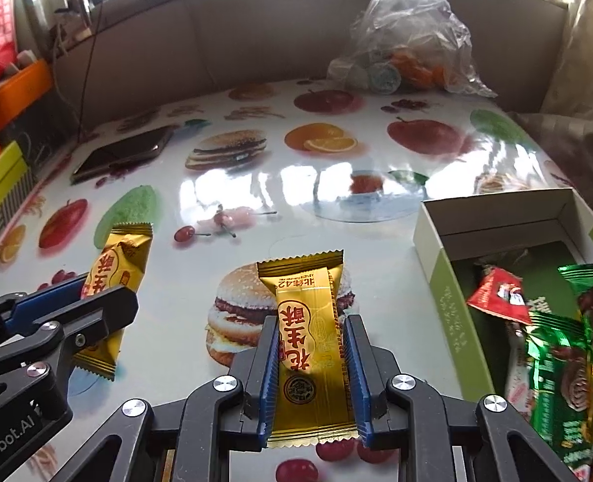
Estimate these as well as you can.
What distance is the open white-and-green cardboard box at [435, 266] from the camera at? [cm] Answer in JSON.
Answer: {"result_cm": 16.1}
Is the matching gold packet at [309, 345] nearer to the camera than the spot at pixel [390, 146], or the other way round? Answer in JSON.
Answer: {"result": "matching gold packet at [309, 345]"}
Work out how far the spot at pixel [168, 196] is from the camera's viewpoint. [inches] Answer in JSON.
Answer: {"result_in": 11.1}
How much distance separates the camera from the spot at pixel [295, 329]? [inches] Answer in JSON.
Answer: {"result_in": 4.3}
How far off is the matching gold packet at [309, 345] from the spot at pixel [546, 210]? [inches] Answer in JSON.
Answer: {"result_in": 8.6}
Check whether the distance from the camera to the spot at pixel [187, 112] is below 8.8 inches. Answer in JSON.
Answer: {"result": false}
